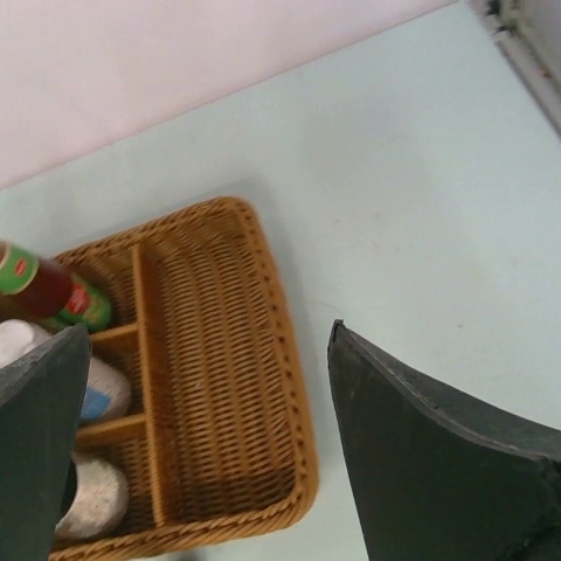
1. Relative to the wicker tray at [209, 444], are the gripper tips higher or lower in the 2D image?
higher
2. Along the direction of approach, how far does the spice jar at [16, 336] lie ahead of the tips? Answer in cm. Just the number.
12.4
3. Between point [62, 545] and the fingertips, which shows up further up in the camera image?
the fingertips
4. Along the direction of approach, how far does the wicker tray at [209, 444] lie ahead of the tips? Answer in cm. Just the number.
8.5
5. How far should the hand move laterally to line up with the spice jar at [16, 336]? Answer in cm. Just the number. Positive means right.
-14.4
